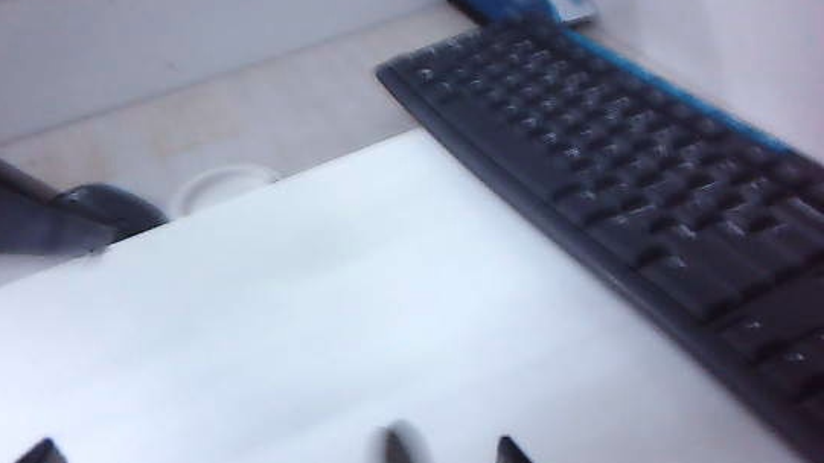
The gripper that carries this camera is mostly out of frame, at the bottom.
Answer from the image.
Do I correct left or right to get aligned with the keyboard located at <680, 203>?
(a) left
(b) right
(b) right
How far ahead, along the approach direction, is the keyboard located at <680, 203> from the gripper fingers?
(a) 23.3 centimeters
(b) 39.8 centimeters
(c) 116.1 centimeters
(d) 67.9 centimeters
(a) 23.3 centimeters
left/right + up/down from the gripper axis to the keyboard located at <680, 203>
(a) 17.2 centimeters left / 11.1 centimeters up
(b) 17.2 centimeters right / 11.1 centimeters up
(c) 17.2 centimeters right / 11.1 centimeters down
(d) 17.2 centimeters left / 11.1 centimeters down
(c) 17.2 centimeters right / 11.1 centimeters down
